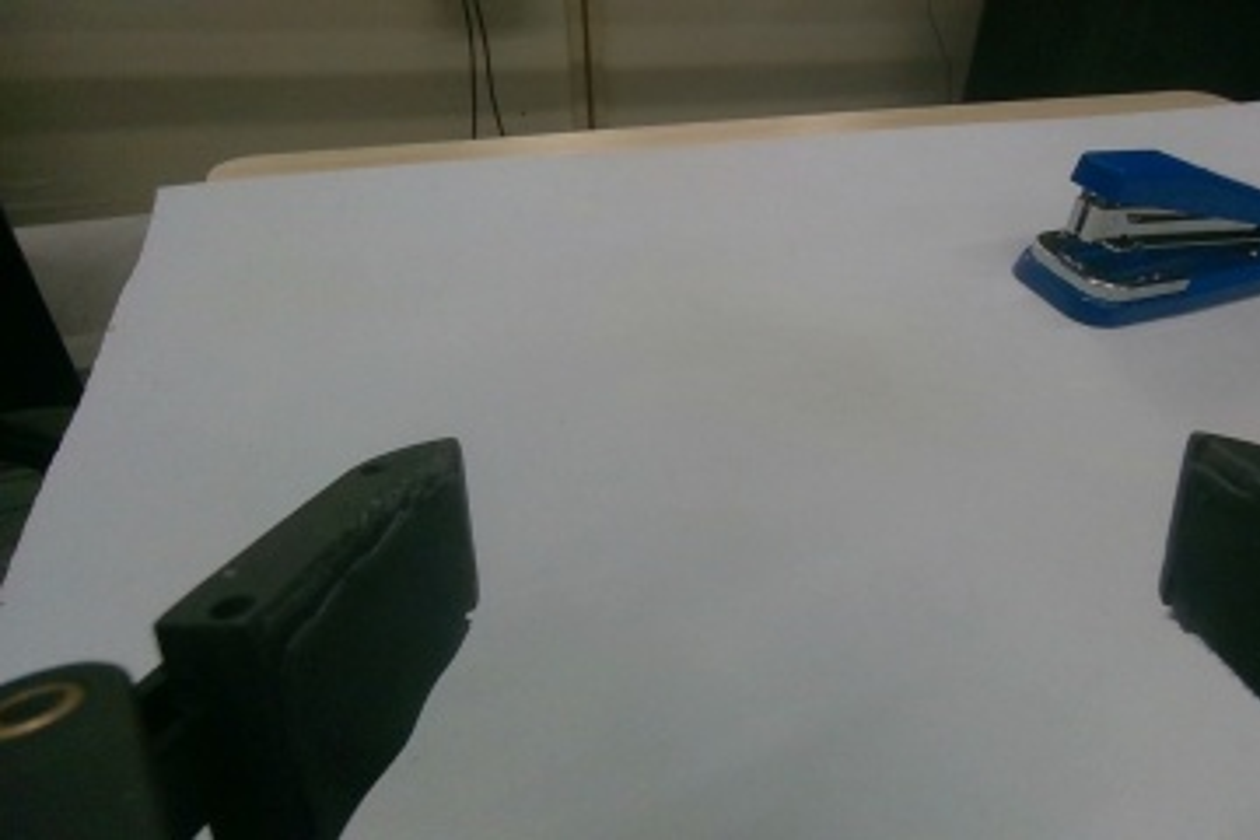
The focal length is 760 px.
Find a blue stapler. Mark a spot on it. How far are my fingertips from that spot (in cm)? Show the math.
Where the fingertips would meet: at (807, 470), depth ~ 11.4 cm
Blue stapler: at (1170, 246), depth ~ 31.7 cm
Ahead = object depth - fingertip depth = 31.7 - 11.4 = 20.3 cm
Right of the fingertips ~ 17.0 cm
Down from the fingertips ~ -8.0 cm
Straight-line distance = sqrt(ahead**2 + right**2 + down**2) = sqrt(20.3**2 + 17.0**2 + (-8.0)**2) = 27.7 cm
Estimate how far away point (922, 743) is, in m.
0.163
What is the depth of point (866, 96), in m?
1.718
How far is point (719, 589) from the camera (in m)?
0.192
